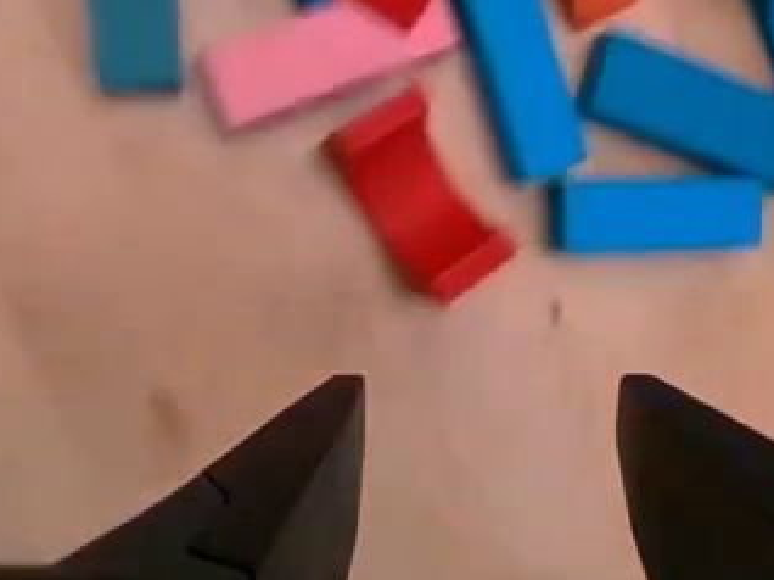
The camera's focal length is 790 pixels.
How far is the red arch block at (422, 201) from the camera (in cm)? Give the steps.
Physical span ≈ 5.8 cm
Edges: (370, 113), (474, 287)
Apparent span = √((474 − 370)² + (287 − 113)²) = 203 px
Distance = focal length × physical span / apparent span = 790 × 5.8 / 203 = 22.6 cm
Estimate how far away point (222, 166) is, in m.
0.242
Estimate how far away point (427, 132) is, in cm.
24.2
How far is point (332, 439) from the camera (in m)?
0.083
